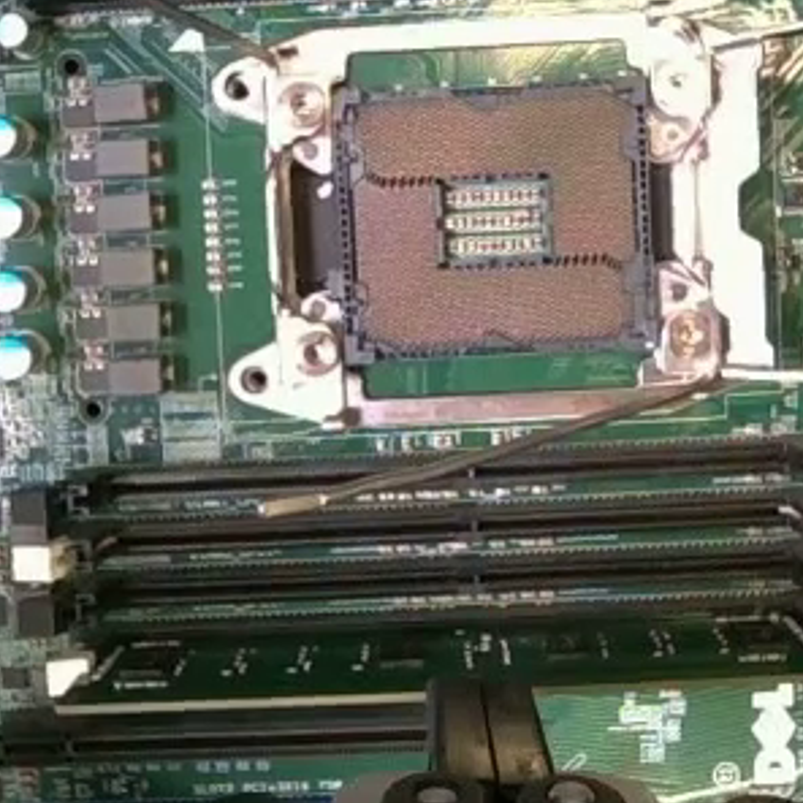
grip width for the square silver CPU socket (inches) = 3.4
